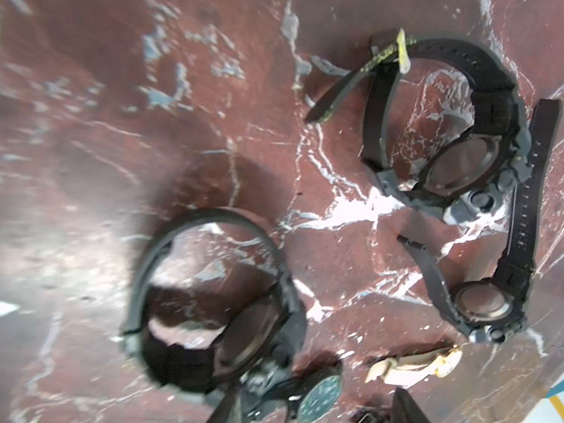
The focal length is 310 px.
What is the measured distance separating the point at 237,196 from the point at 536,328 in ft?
1.314

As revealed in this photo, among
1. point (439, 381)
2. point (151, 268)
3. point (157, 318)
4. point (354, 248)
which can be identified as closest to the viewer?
point (151, 268)

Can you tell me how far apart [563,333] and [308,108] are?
486mm

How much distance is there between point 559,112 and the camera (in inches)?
6.67

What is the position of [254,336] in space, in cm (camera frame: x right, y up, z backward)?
(-1.1, -5.2, -13.7)

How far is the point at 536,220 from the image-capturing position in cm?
19.2

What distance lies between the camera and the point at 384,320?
22.0cm

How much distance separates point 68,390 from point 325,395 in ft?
0.489

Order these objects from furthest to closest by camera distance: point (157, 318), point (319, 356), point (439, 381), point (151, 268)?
point (439, 381), point (319, 356), point (157, 318), point (151, 268)

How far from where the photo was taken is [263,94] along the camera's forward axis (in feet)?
0.428

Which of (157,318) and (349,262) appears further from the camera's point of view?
(349,262)

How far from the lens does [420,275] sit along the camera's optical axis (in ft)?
0.704

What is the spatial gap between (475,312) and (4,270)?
256 millimetres

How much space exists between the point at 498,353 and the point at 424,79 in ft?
1.068

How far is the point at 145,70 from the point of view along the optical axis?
115 mm

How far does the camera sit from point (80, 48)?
10.8 cm

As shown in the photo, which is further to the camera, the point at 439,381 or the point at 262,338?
the point at 439,381

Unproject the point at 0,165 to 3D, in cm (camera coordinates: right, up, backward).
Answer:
(-9.1, 1.4, -11.3)

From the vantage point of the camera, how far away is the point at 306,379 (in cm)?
20.4

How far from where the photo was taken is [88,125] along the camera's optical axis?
11.7 centimetres

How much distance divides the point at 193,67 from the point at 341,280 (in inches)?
5.20

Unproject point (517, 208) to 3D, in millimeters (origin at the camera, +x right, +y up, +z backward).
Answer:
(169, 2, -205)

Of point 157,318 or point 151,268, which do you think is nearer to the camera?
point 151,268
